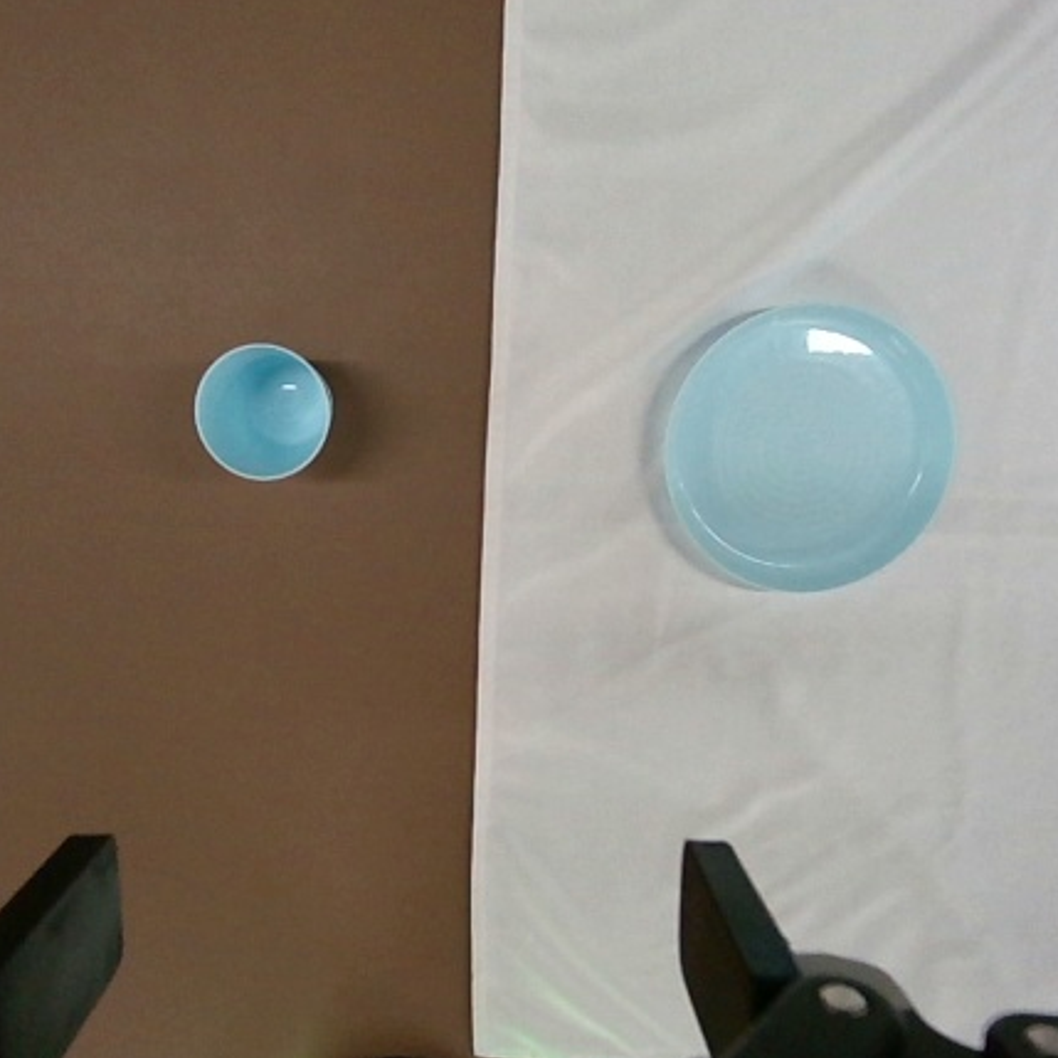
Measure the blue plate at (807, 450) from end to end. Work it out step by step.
Physical span ≈ 19.0 cm
Endpoints: (654, 448), (953, 448)
Span in pixels = 953 - 654 = 299 px
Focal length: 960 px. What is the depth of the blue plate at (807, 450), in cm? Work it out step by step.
Depth = focal length · physical span / span in pixels = 960 · 19.0 / 299 = 61.0 cm
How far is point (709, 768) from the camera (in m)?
0.660
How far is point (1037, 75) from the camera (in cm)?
57.5
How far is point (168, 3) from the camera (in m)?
0.575
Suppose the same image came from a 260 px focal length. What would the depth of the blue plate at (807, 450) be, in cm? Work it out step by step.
Depth = focal length · physical span / span in pixels = 260 · 19.0 / 299 = 16.5 cm
